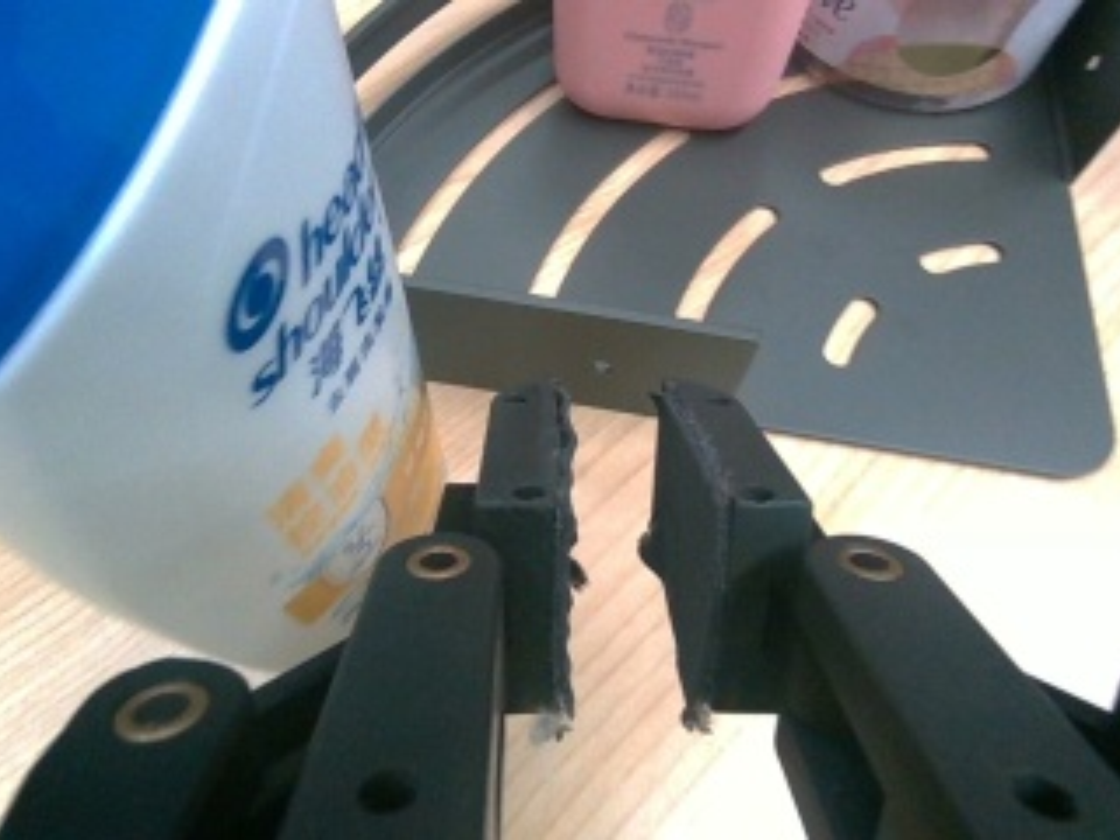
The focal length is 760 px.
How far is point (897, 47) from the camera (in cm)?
22.5
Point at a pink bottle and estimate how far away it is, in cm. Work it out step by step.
Location: (670, 61)
Edge pixels: (558, 64), (782, 64)
Size in pixels = 782 - 558 = 224 px
Actual size: about 6.4 cm
Distance from the camera = focal length * actual size / size in pixels = 760 * 6.4 / 224 = 21.7 cm
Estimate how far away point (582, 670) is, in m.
0.167
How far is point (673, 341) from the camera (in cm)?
16.3
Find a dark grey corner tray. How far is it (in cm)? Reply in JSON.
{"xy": [967, 383], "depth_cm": 19.9}
